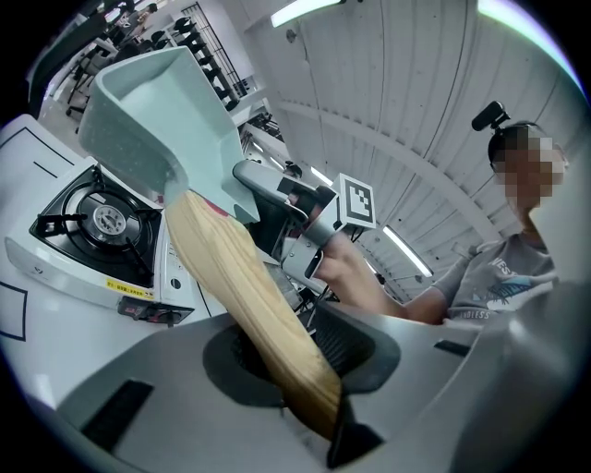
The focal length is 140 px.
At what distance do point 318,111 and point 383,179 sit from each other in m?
1.734

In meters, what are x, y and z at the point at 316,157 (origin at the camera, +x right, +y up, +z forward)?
(0.508, 2.132, 3.449)

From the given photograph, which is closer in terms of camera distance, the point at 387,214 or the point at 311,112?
the point at 311,112

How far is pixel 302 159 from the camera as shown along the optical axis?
4.079m

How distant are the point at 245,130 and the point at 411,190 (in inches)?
261.36

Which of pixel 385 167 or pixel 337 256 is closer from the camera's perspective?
pixel 337 256

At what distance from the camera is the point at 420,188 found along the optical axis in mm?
1541

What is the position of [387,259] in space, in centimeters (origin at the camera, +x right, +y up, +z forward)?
(276.1, -70.1, 382.4)

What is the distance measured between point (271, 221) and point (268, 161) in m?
5.720

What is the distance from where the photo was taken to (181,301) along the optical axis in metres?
0.205

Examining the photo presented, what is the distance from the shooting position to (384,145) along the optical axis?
149.7 centimetres

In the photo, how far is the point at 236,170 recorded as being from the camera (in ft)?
0.492

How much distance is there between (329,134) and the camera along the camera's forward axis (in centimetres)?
238.3

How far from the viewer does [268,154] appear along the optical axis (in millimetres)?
5014

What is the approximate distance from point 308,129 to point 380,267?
4.647 metres

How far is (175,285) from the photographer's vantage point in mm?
218

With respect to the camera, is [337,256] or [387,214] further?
[387,214]

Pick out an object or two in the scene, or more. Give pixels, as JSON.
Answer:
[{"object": "pan", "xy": [158, 103]}, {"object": "handle", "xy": [241, 278]}, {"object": "black-and-white gas stove", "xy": [93, 223]}]
